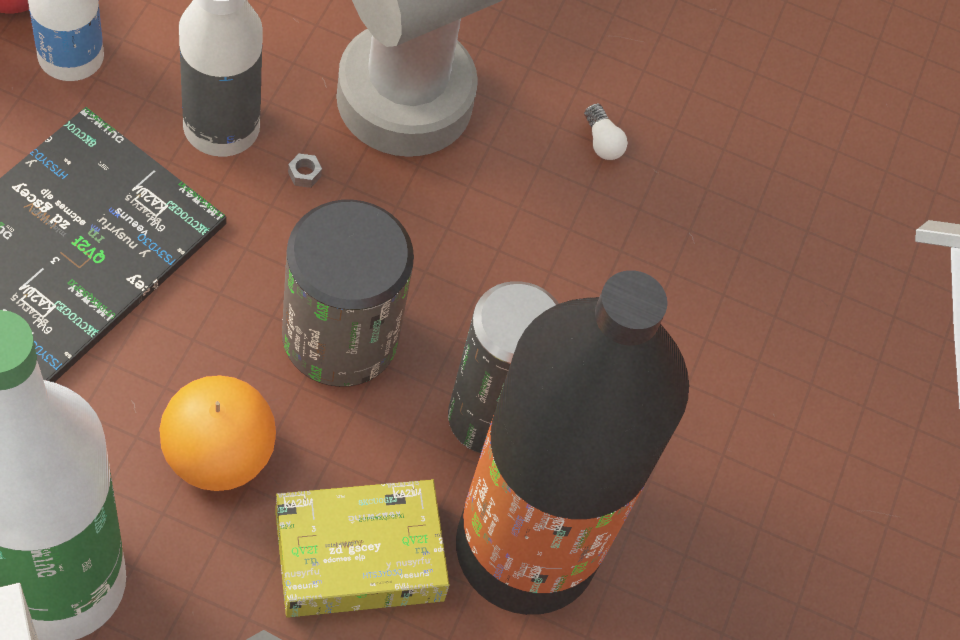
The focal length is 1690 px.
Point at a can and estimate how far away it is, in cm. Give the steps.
Location: (345, 291)
Opposite edges: (284, 289), (406, 296)
Size in pixels = sqrt((406 - 284)**2 + (296 - 289)**2) = 122 px
Real size ~ 7.2 cm
Distance from the camera = focal length * real size / size in pixels = 1690 * 7.2 / 122 = 99.7 cm
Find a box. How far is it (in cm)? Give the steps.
Location: (360, 548)
Opposite edges: (280, 555), (442, 539)
Size in pixels = sqrt((442 - 280)**2 + (555 - 539)**2) = 163 px
Real size ~ 9.4 cm
Distance from the camera = focal length * real size / size in pixels = 1690 * 9.4 / 163 = 97.5 cm
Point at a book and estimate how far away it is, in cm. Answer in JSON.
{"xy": [91, 236], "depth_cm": 107.6}
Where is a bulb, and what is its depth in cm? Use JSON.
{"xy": [605, 134], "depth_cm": 115.1}
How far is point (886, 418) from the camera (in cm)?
110.0
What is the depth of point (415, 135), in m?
1.122
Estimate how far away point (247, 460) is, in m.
0.979
